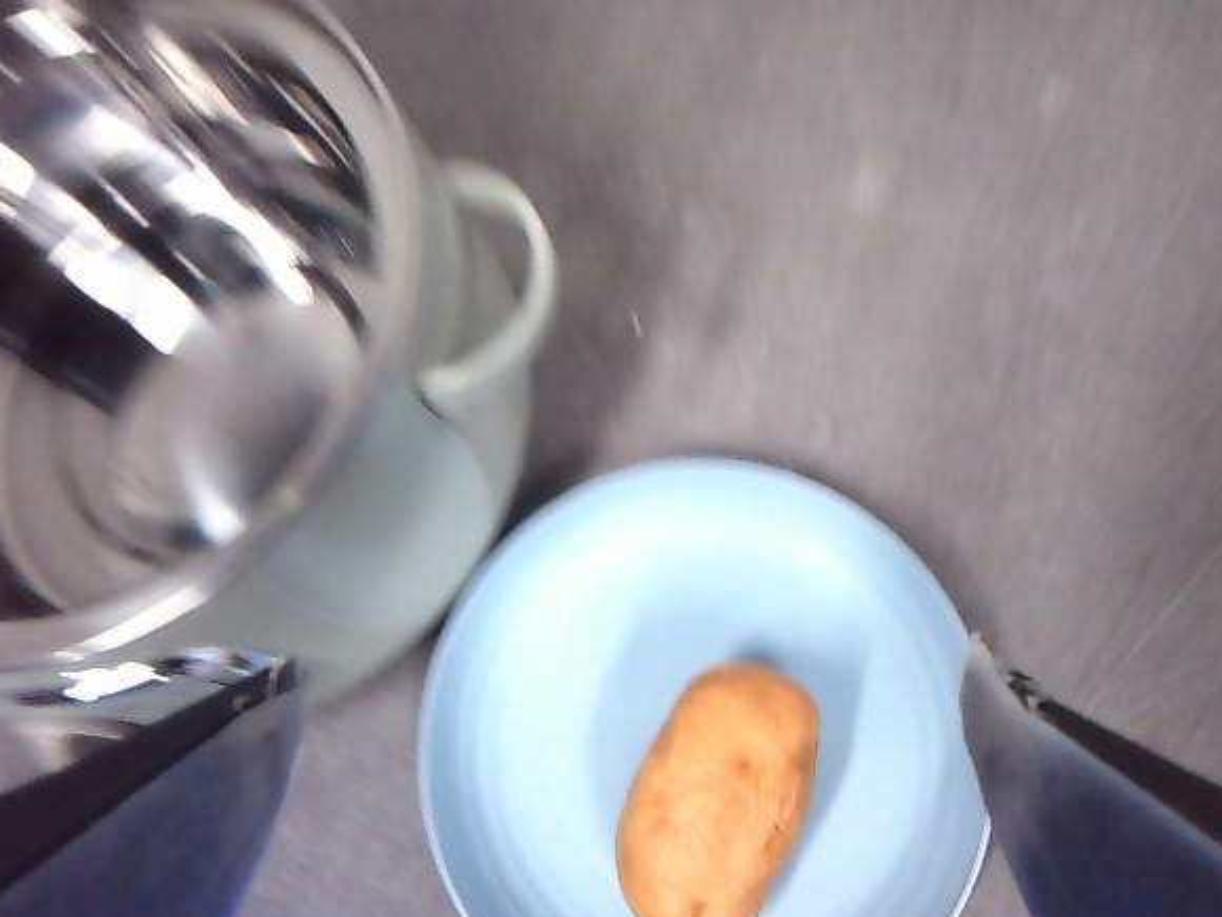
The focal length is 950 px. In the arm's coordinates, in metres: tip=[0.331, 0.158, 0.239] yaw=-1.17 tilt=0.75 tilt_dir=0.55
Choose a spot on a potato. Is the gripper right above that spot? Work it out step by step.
Potato: at (719, 802)
Spot straight below the gripper: (709, 786)
Offset right in the picture ≈ 0.003 m
Offset up in the picture ≈ -0.005 m
Picture right, in the arm's axes = (cos(yaw), sin(yaw)) = (cos(-1.17), sin(-1.17)) = (0.390, -0.921)
Picture up, in the arm's axes = (-sin(yaw), cos(yaw)) = (0.921, 0.390)
Move = offset right × picture right + offset up × picture up = 0.003 × (0.390, -0.921) + (-0.005) × (0.921, 0.390) = (-0.003, -0.005) m
New position = tip + move = (0.331, 0.158) + (-0.003, -0.005) = (0.328, 0.153) m
Distance to move = √((-0.003)² + (-0.005)²) = 0.006 m
Lined up (within 0.02 m)? 0.006 < 0.02, so yes
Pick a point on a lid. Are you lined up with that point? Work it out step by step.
Lid: at (142, 340)
Spot straight below the gripper: (709, 786)
Offset right in the picture ≈ -0.233 m
Offset up in the picture ≈ 0.180 m
Picture right, in the arm's axes = (cos(yaw), sin(yaw)) = (cos(-1.17), sin(-1.17)) = (0.390, -0.921)
Picture up, in the arm's axes = (-sin(yaw), cos(yaw)) = (0.921, 0.390)
Move = offset right × picture right + offset up × picture up = -0.233 × (0.390, -0.921) + 0.180 × (0.921, 0.390) = (0.075, 0.285) m
New position = tip + move = (0.331, 0.158) + (0.075, 0.285) = (0.406, 0.443) m
Distance to move = √(0.075² + 0.285²) = 0.295 m
Lined up (within 0.02 m)? 0.295 ≥ 0.02, so no
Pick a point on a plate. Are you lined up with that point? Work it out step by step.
Plate: at (584, 635)
Spot straight below the gripper: (709, 786)
Offset right in the picture ≈ -0.049 m
Offset up in the picture ≈ 0.060 m
Picture right, in the arm's axes = (cos(yaw), sin(yaw)) = (cos(-1.17), sin(-1.17)) = (0.390, -0.921)
Picture up, in the arm's axes = (-sin(yaw), cos(yaw)) = (0.921, 0.390)
Move = offset right × picture right + offset up × picture up = -0.049 × (0.390, -0.921) + 0.060 × (0.921, 0.390) = (0.036, 0.069) m
New position = tip + move = (0.331, 0.158) + (0.036, 0.069) = (0.367, 0.227) m
Distance to move = √(0.036² + 0.069²) = 0.078 m
Lined up (within 0.02 m)? 0.078 ≥ 0.02, so no
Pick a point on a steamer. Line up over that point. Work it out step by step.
Steamer: at (424, 530)
Spot straight below the gripper: (709, 786)
Offset right in the picture ≈ -0.092 m
Offset up in the picture ≈ 0.080 m
Picture right, in the arm's axes = (cos(yaw), sin(yaw)) = (cos(-1.17), sin(-1.17)) = (0.390, -0.921)
Picture up, in the arm's axes = (-sin(yaw), cos(yaw)) = (0.921, 0.390)
Move = offset right × picture right + offset up × picture up = -0.092 × (0.390, -0.921) + 0.080 × (0.921, 0.390) = (0.038, 0.116) m
New position = tip + move = (0.331, 0.158) + (0.038, 0.116) = (0.369, 0.274) m
Distance to move = √(0.038² + 0.116²) = 0.122 m
Lined up to begin with (within 0.02 m)? 0.122 ≥ 0.02, so no
